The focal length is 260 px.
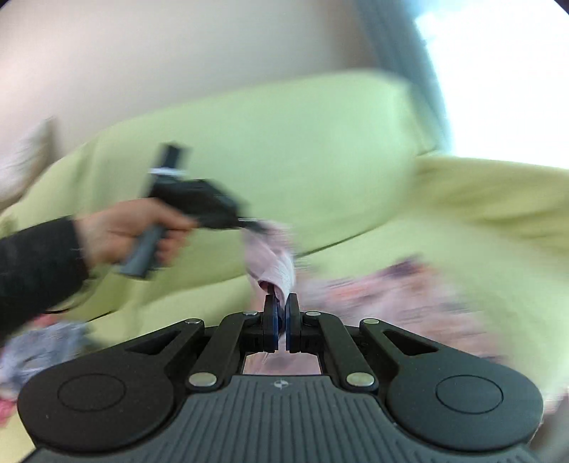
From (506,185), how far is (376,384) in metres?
0.624

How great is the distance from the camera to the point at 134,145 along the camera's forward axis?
0.486 meters

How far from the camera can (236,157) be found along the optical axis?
53.4 cm

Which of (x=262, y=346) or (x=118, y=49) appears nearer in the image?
(x=262, y=346)

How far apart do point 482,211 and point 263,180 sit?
1.702 ft

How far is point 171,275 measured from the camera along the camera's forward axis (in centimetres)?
56.4

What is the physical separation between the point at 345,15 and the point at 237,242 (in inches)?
33.42

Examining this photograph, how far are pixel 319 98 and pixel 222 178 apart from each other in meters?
0.301

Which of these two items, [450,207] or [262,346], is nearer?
[262,346]

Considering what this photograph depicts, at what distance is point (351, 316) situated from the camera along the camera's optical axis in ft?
1.097

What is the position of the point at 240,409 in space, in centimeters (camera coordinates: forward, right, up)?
(4.8, -0.8, -3.6)

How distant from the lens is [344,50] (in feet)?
2.295

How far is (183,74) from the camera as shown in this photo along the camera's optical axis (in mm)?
621

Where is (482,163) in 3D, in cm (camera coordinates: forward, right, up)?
(46.7, 46.8, 17.6)

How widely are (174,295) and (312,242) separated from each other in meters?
0.344

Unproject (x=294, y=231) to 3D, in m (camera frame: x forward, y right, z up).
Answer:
(0.594, 0.033, 0.019)

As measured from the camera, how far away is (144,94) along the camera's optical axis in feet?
2.001

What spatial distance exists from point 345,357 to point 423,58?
0.882 m

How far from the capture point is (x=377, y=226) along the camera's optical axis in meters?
0.652

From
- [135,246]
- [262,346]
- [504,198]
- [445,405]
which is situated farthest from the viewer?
[504,198]

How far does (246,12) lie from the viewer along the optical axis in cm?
59.2

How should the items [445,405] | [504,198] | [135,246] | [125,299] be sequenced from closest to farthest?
[445,405]
[135,246]
[504,198]
[125,299]

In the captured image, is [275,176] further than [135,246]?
Yes
